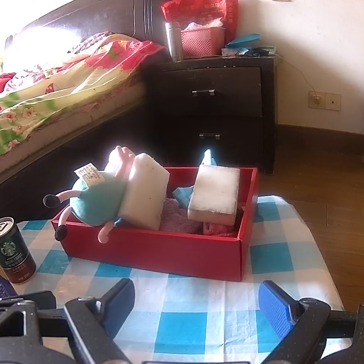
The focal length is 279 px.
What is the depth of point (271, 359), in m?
0.06
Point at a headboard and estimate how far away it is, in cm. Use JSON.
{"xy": [89, 25], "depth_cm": 125.8}
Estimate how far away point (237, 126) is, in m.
1.05
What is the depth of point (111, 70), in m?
0.93
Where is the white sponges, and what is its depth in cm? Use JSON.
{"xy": [216, 193], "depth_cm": 35.8}
